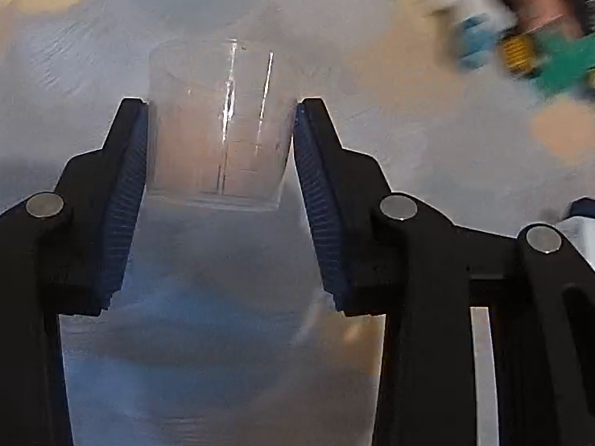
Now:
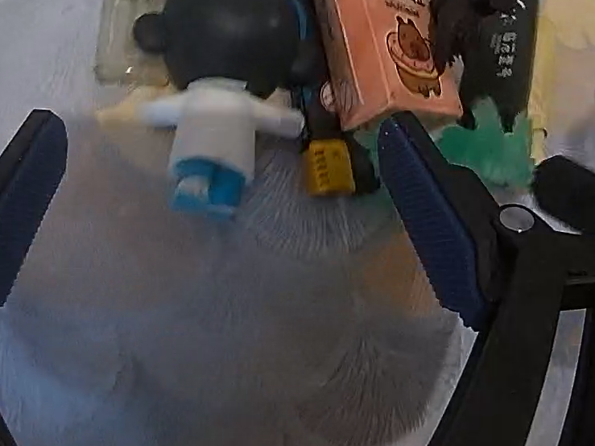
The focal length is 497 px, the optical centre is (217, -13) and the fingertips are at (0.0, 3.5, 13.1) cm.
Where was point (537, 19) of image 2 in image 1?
out of view
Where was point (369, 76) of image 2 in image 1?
[541, 5]
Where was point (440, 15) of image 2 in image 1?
out of view
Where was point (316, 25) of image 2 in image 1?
out of view
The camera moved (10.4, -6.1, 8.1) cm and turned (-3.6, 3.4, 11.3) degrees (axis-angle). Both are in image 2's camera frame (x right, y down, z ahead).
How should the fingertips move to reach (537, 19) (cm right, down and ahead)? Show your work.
Same point in image 1: out of view, so can't triangulate
Depth ≈ 17.3 cm
Right of the camera ≈ 13.1 cm
Down from the camera ≈ 1.3 cm
Offset = (right, down, depth) − fingertips = (13.1, 1.3, 17.3) − (0.0, 3.5, 13.1) = (13.1, -2.2, 4.2) cm
Between the fingers? no
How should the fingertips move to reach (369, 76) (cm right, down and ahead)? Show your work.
Same point in image 1: (541, 5)
Lens distortion: too large to triangulate
Depth ≈ 12.9 cm
Right of the camera ≈ 4.1 cm
Down from the camera ≈ 2.4 cm
Offset = (right, down, depth) − fingertips = (4.1, 2.4, 12.9) − (0.0, 3.5, 13.1) = (4.1, -1.1, -0.2) cm
Between the fingers? maybe
